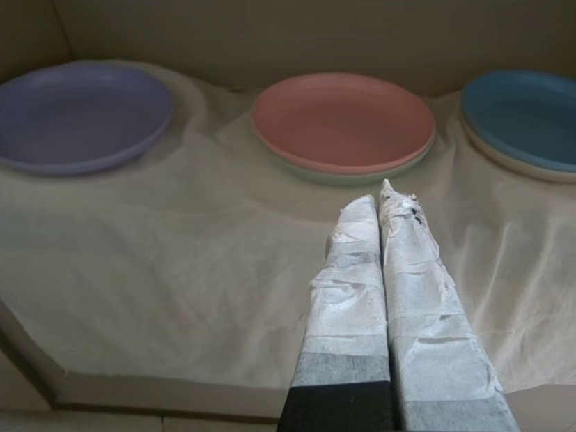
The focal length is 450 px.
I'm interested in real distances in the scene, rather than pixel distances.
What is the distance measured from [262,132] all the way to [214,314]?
0.196 meters

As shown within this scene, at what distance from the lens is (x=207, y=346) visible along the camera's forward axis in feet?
1.754

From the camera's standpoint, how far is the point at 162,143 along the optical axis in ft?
1.612

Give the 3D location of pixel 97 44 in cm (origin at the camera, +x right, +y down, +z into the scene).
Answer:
(-27.1, -24.7, 69.2)

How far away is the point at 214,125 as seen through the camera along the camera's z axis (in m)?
0.517

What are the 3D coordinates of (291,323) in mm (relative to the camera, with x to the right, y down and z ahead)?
(5, 112, 466)

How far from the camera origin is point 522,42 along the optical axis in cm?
59.0

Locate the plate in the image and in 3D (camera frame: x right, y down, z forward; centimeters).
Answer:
[72, 115], at (-23.9, -11.2, 53.8)

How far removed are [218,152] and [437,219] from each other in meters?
0.230

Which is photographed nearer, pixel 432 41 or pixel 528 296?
pixel 528 296

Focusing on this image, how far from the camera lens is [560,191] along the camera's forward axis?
1.341 feet

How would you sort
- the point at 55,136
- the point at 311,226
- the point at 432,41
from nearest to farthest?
1. the point at 311,226
2. the point at 55,136
3. the point at 432,41

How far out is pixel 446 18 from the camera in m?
0.588

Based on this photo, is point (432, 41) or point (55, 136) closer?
point (55, 136)

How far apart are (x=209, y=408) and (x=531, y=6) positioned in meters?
0.737

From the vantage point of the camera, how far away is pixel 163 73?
0.587 meters

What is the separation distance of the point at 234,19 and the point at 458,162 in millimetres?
374

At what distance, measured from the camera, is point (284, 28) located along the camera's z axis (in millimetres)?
631
